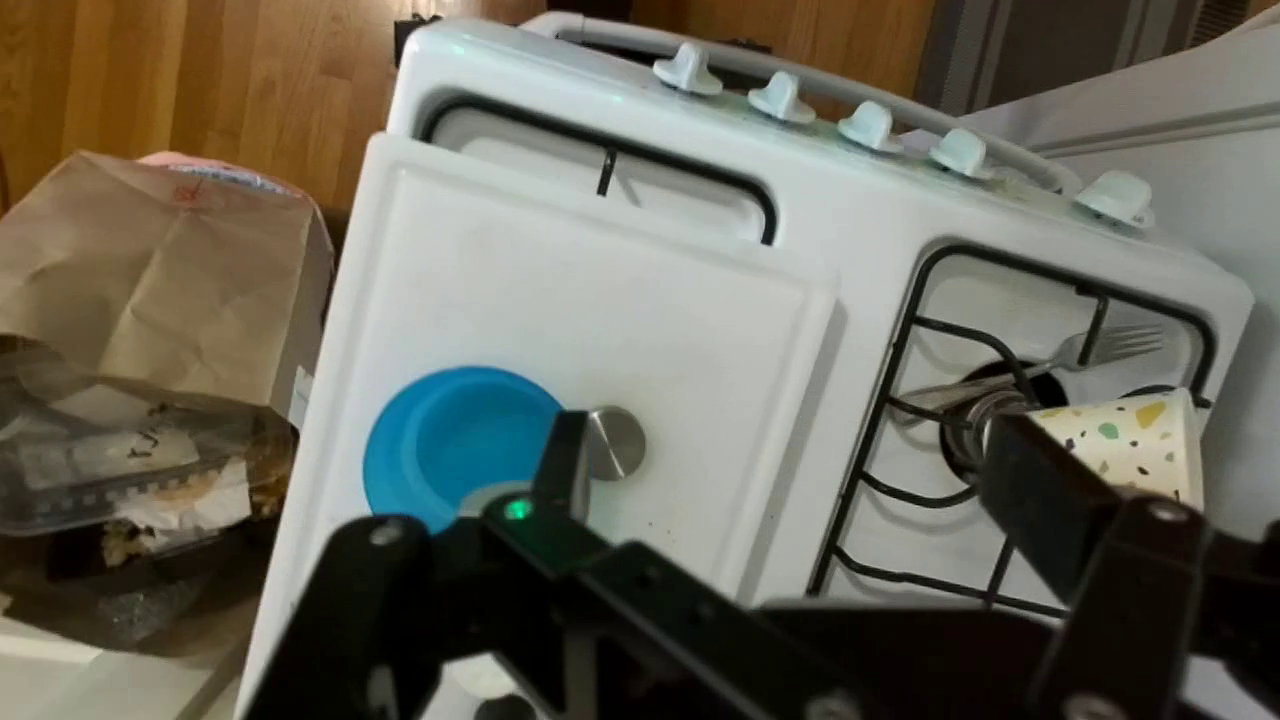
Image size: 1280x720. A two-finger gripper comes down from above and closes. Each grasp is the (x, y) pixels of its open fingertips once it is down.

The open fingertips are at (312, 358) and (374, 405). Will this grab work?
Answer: No

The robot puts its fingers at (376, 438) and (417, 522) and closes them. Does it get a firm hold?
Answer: No

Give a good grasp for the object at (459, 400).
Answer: [[361, 402], [422, 445]]

